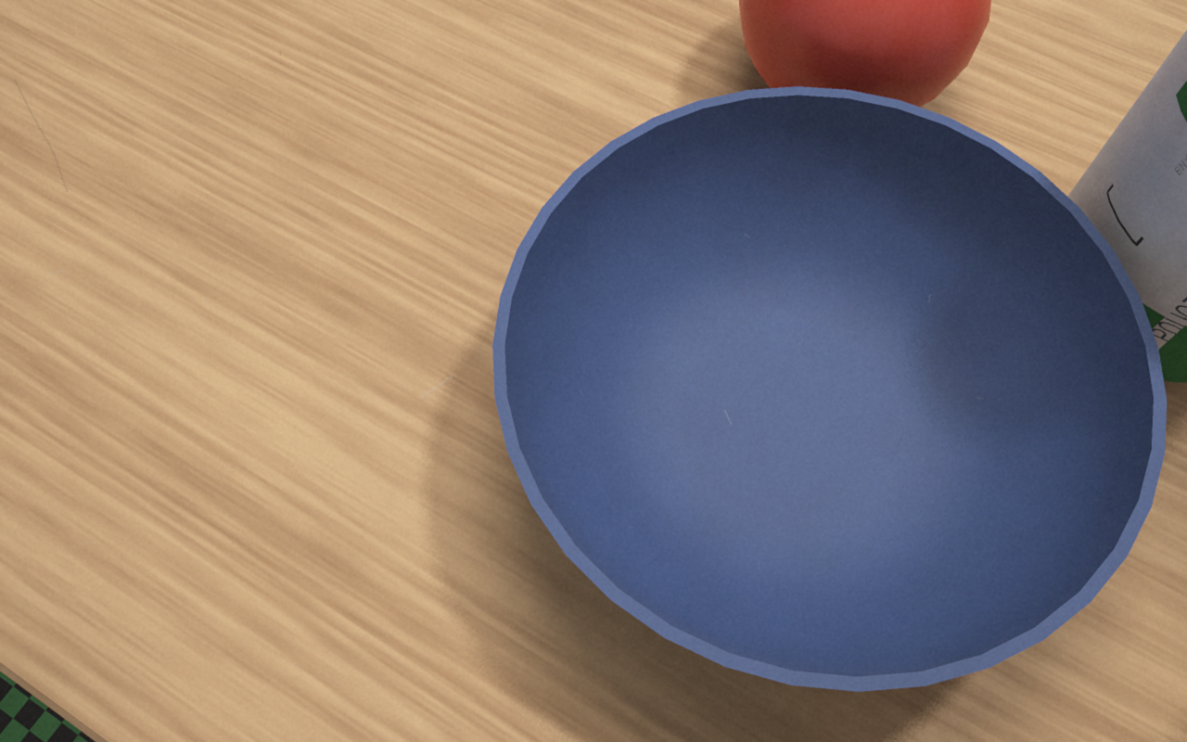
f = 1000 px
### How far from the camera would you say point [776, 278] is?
30.2 cm

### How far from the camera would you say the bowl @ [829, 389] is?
28.9 cm

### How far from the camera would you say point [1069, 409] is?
26.0 cm

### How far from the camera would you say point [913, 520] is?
27.0 cm

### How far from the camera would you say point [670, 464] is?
27.9 cm

